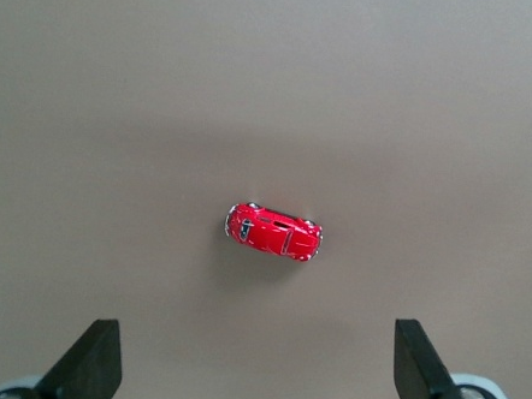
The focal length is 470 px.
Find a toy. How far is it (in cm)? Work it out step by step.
Pixel: (275, 232)
Edge pixels: (226, 217), (318, 246)
Span in pixels = √((318 − 226)² + (246 − 217)²) = 96 px
Real span ≈ 11.0 cm
Depth = focal length × real span / span in pixels = 470 × 11.0 / 96 = 53.9 cm
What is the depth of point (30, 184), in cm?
54.1
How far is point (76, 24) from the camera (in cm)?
50.5
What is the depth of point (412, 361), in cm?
12.5
